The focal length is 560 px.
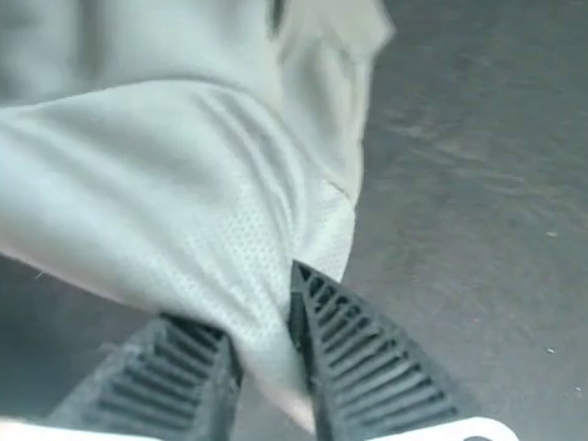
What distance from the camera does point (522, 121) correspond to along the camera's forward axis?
10.75 inches

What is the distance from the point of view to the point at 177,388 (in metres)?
0.101

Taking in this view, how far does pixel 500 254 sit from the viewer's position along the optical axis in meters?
0.286

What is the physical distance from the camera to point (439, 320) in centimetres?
28.9

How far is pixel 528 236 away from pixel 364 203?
0.090 m

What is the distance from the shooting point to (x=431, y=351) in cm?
29.2

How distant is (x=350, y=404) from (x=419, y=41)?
0.205 meters

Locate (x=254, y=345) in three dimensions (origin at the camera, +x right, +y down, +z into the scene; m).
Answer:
(-0.008, 0.026, 0.120)

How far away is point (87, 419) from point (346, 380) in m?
0.043

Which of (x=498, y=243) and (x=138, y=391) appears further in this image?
(x=498, y=243)

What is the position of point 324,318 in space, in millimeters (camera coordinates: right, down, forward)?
(6, 20, 118)

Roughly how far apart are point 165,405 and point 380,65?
201mm

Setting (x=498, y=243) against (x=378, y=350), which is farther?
(x=498, y=243)

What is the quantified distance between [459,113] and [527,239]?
76mm

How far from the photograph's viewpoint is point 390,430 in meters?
0.090

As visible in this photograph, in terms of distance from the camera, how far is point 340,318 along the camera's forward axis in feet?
0.387

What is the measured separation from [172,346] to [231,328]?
0.013 m

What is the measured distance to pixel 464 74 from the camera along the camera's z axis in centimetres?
26.4

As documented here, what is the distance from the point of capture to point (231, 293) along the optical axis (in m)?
0.123

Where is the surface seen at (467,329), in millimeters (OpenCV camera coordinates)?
(90, 57, 292)
